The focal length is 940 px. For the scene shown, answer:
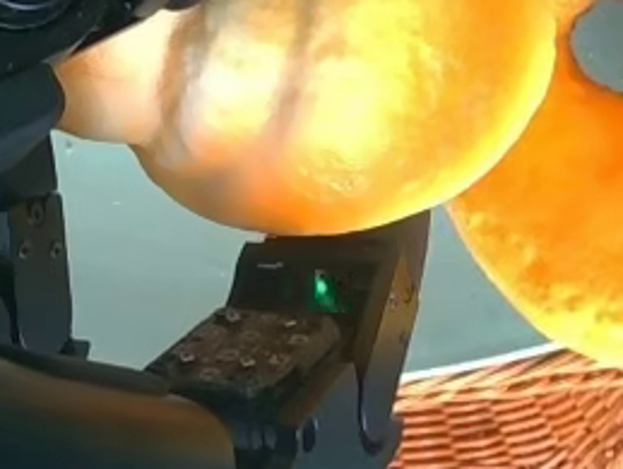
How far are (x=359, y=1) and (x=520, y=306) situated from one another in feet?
0.275

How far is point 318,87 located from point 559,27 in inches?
2.50

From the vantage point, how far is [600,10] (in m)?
0.154

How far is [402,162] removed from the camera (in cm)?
11.7

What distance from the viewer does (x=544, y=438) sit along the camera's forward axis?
41.6 centimetres

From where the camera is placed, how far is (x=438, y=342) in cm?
21.0

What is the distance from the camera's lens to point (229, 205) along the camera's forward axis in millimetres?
123

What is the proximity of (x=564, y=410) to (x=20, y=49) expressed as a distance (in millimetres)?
363

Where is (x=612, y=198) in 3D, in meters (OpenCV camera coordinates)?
(0.049, -0.006, 0.157)

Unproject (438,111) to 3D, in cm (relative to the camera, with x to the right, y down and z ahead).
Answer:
(1.5, -1.5, 11.4)

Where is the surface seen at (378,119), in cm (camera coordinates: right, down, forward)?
(0.8, -1.4, 11.3)

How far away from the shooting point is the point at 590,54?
0.159 metres

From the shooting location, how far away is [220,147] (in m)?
0.119

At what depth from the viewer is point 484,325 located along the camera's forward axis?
21.2 centimetres

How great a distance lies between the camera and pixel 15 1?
0.074m
